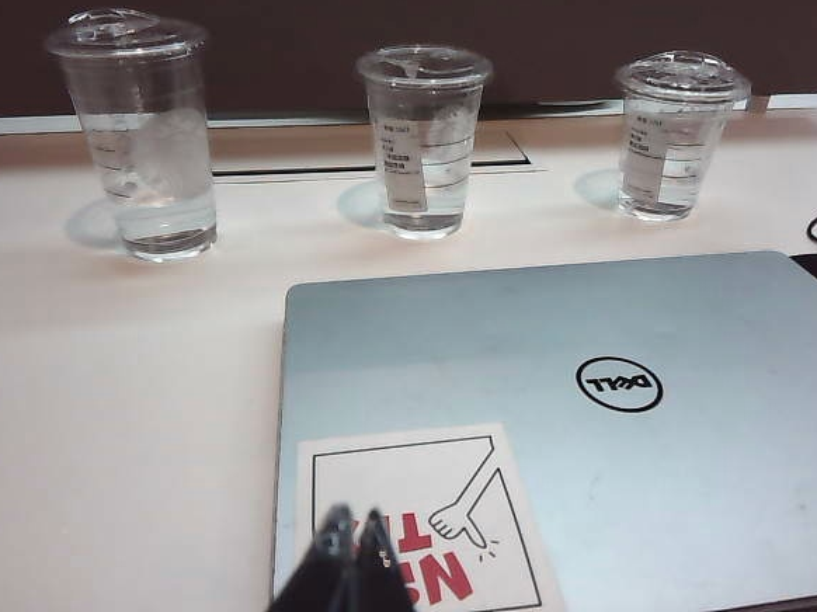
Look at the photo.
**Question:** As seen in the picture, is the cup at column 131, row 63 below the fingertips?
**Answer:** no

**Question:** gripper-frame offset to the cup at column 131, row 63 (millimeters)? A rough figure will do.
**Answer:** 162 mm to the left, 7 mm up, 323 mm forward

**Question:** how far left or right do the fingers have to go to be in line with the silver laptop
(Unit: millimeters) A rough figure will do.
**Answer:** 130 mm to the right

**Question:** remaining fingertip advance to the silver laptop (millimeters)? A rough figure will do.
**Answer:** around 182 mm

